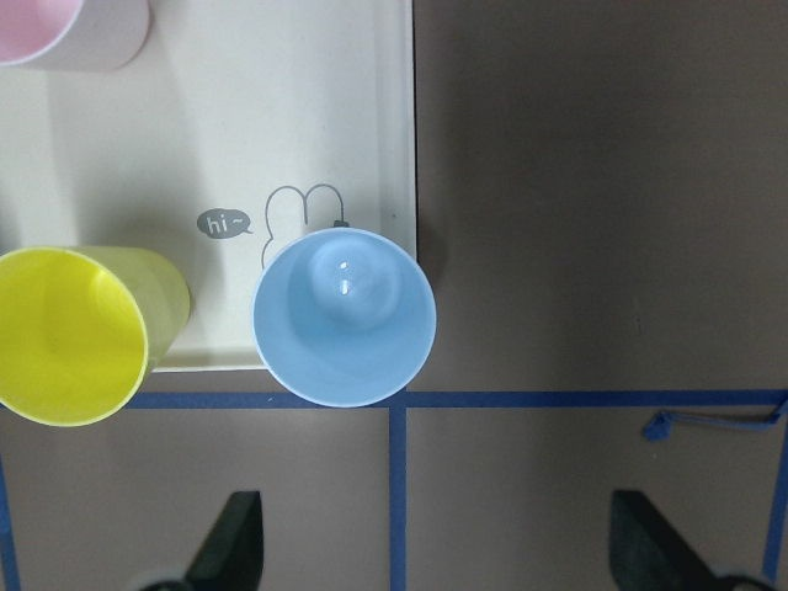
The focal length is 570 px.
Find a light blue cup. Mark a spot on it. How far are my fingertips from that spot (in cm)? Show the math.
Where the fingertips would meet: at (441, 502), depth ≈ 16.0 cm
Light blue cup: at (346, 319), depth ≈ 29.0 cm
Ahead = object depth - fingertip depth = 29.0 - 16.0 = 13.0 cm
Right of the fingertips ≈ -3.9 cm
Down from the fingertips ≈ -4.6 cm
Distance = √(ahead² + right² + down²) = √(13.0² + (-3.9)² + (-4.6)²) = 14.3 cm
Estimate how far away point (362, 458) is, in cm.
32.8
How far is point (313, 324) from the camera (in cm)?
27.8
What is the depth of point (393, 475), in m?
0.331
